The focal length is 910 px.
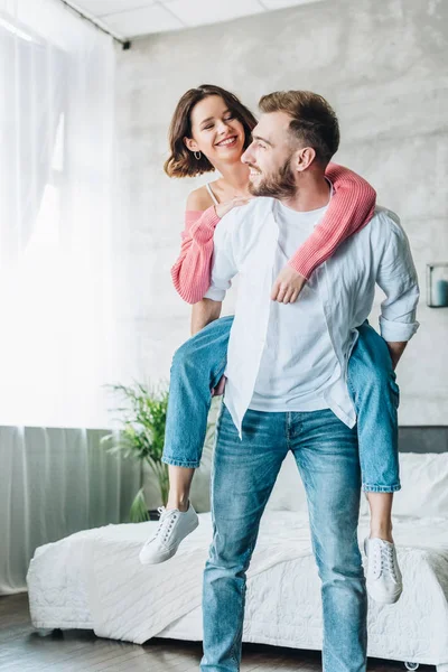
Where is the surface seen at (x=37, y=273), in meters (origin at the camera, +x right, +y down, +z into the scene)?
(-1.13, -0.38, 5.50)

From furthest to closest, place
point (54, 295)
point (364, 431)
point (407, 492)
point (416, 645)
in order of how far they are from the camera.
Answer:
1. point (54, 295)
2. point (407, 492)
3. point (416, 645)
4. point (364, 431)

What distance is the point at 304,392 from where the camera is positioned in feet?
7.55

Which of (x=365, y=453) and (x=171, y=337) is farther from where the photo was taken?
(x=171, y=337)

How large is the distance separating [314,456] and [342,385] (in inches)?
7.9

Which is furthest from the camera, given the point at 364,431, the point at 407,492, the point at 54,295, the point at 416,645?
the point at 54,295

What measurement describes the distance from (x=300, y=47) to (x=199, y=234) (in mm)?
3785

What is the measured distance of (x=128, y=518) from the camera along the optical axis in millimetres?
6102

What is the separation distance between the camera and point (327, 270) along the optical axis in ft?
7.46

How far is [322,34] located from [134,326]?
2261 millimetres

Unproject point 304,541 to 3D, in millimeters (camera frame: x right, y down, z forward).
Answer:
(326, 836, 3707)

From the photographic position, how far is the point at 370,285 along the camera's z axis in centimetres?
233

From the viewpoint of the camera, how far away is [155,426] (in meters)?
5.48

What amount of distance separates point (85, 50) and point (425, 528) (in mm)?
3794

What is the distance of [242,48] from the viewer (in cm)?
604

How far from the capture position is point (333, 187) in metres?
2.36

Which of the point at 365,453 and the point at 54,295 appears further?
the point at 54,295

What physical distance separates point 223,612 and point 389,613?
4.14 feet

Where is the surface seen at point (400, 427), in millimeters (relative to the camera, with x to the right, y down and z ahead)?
(1032, 534, 5328)

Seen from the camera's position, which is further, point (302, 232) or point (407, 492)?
point (407, 492)

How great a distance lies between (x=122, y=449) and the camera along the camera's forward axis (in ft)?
19.8

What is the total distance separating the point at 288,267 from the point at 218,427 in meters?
0.49

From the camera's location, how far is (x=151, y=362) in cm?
613
